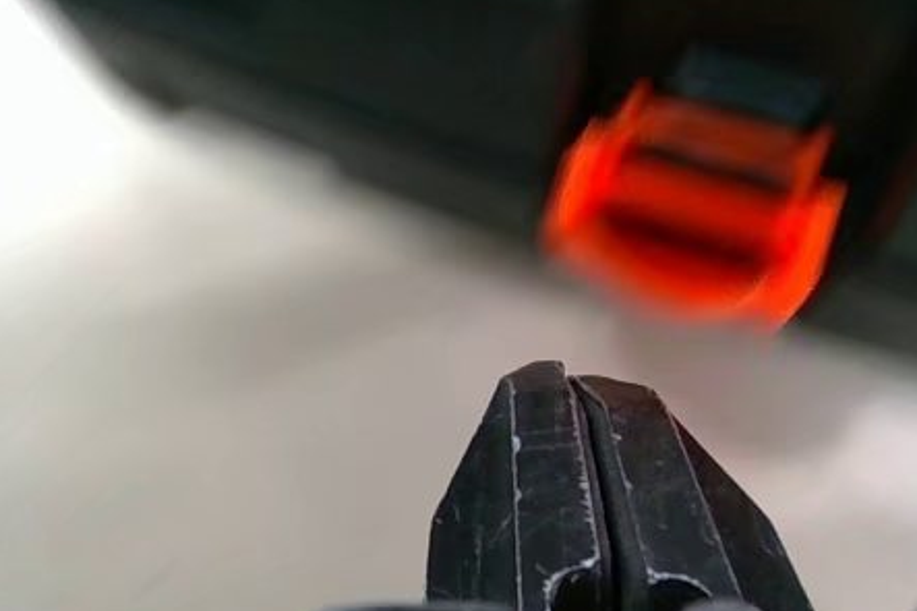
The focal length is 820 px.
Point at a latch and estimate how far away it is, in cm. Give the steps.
Pixel: (696, 204)
Opposite edges: (572, 147), (836, 224)
Apparent span = sqrt((836 - 572)^2 + (224 - 147)^2) = 275 px
Physical span ≈ 2.9 cm
Distance = focal length * physical span / apparent span = 820 * 2.9 / 275 = 8.6 cm
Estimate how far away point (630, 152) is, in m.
0.086
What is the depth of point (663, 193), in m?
0.087
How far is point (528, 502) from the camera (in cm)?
6.8
